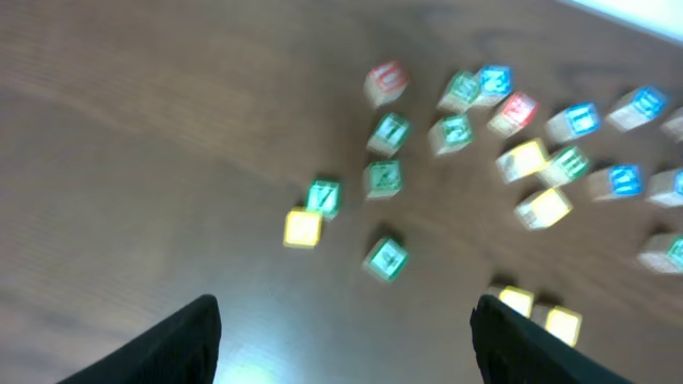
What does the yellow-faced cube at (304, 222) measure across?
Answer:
3.3 centimetres
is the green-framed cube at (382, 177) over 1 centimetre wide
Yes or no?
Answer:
yes
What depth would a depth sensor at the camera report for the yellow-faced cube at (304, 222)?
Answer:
33.1 centimetres
